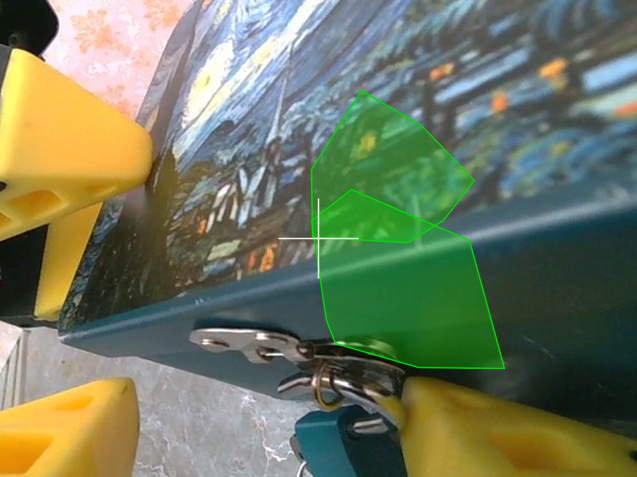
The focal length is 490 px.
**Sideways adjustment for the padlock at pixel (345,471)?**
0.6 inches right

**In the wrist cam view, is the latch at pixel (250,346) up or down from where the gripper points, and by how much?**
0.9 inches up

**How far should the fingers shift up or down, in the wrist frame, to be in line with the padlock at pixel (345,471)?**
0.6 inches down

